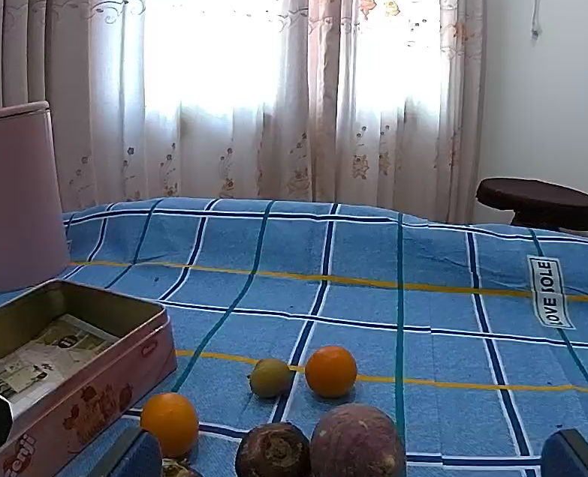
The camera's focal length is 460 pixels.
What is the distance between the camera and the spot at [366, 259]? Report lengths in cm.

That's 48 centimetres.

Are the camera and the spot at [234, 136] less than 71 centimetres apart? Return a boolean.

False

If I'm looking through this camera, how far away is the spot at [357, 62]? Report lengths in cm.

About 172 centimetres from the camera.

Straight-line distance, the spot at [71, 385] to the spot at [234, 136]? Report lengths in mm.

Around 1264 millimetres, point to point.

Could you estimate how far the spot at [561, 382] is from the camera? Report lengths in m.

Around 0.29 metres.

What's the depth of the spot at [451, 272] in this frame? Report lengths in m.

Roughly 0.45 metres from the viewpoint.

